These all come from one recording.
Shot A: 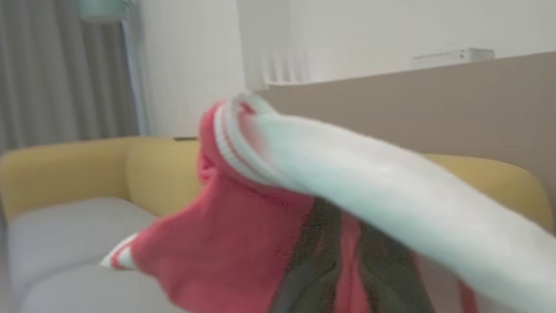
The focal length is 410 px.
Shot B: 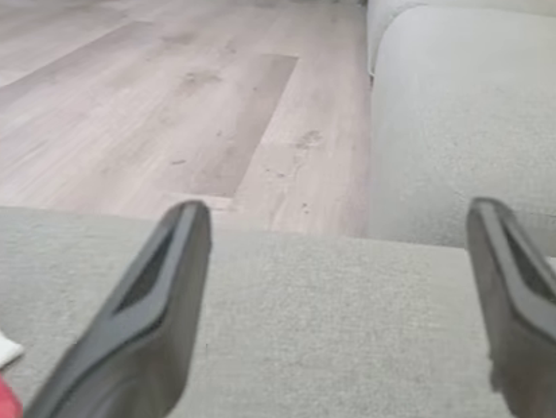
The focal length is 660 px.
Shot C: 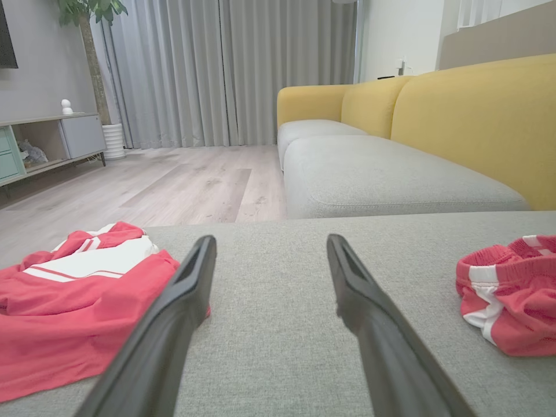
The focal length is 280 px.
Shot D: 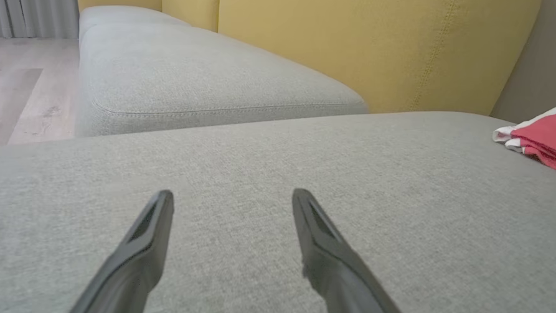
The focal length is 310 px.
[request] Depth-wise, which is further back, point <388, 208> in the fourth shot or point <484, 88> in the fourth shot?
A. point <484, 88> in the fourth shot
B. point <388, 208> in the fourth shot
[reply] A
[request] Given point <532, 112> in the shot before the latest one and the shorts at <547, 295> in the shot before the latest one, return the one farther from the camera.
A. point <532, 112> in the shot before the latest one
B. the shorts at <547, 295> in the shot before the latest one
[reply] A
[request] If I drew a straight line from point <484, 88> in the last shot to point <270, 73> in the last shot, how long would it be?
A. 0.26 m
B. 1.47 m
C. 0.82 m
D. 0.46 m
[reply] D
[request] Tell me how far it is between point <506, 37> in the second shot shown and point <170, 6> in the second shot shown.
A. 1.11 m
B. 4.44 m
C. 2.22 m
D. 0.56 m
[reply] C
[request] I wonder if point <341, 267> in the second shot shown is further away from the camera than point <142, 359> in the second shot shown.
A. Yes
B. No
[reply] A
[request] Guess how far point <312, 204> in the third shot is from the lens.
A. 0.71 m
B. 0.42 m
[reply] A
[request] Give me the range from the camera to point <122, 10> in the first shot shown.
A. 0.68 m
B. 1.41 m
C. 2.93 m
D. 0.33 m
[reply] C
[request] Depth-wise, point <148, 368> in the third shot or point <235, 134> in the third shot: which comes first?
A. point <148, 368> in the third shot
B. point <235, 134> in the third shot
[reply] A
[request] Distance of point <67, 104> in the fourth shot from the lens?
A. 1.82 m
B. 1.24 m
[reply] B
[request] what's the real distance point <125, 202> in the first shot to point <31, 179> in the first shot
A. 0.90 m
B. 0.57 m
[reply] B
